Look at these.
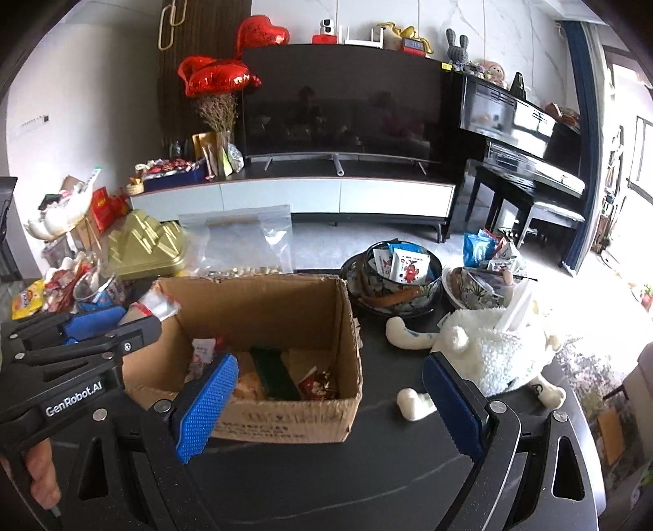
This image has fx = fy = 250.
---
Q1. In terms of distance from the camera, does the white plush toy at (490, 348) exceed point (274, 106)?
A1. No

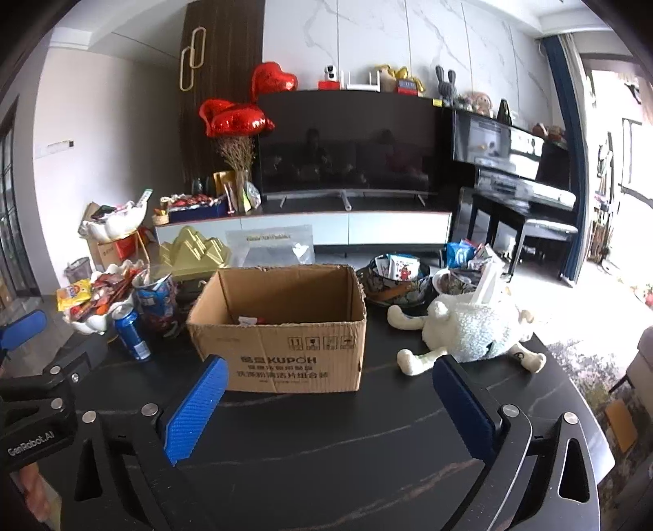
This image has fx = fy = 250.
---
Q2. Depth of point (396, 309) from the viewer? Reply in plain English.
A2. 19.7 inches.

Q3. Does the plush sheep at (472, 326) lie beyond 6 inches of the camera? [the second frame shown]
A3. Yes

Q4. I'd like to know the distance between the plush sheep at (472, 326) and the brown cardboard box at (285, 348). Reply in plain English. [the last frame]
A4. Roughly 12.0 inches.

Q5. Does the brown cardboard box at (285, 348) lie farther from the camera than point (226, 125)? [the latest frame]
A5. No

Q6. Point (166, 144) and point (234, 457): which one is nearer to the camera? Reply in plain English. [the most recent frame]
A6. Point (234, 457) is closer to the camera.

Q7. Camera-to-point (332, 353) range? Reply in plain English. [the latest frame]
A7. Estimated at 12.4 inches.

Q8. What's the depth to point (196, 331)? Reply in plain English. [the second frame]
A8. The camera is 11.4 inches from point (196, 331).

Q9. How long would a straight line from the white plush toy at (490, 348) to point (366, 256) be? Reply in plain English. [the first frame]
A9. 10.7 inches

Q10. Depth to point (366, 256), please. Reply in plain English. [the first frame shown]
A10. Estimated at 18.2 inches.

